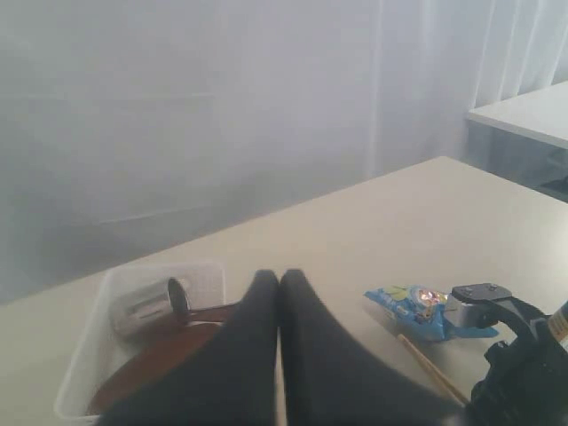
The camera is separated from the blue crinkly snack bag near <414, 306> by 55.7 cm.
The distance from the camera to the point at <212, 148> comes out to 103.3 cm.
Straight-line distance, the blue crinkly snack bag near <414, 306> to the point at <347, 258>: 19.8 cm.
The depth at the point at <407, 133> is 136.3 cm.
